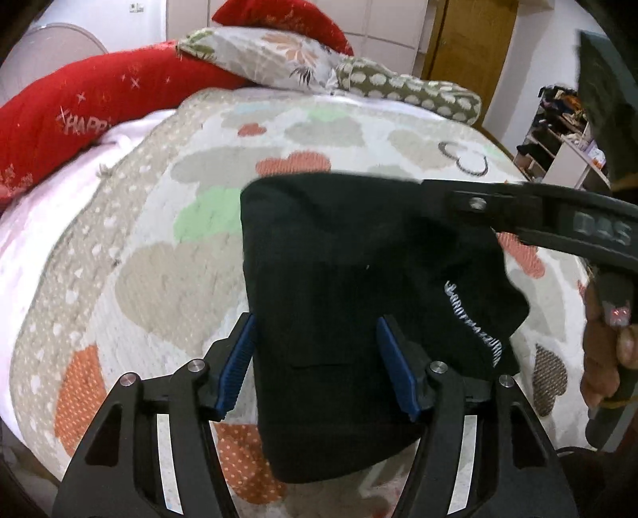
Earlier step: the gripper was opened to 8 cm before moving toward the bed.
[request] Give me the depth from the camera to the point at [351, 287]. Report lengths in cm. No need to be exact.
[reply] Approximately 13 cm
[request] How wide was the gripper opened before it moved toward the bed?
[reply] The gripper was opened to 8 cm.
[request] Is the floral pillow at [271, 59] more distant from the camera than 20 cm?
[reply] Yes
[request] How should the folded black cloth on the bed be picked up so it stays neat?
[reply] Grip it gently through all its folded layers and lift it slowly so it doesn't come unfolded.
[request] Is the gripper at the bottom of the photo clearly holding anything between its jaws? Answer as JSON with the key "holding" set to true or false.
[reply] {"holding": false}
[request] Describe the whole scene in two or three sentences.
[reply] A folded black cloth item with white lettering lies on a bed covered by a heart-patterned quilt, with red and patterned pillows toward the back. Gripper jaws with blue pads reach in from the bottom, and a hand holds a black device on the right. Behind the bed are a wooden door and a cluttered shelf.
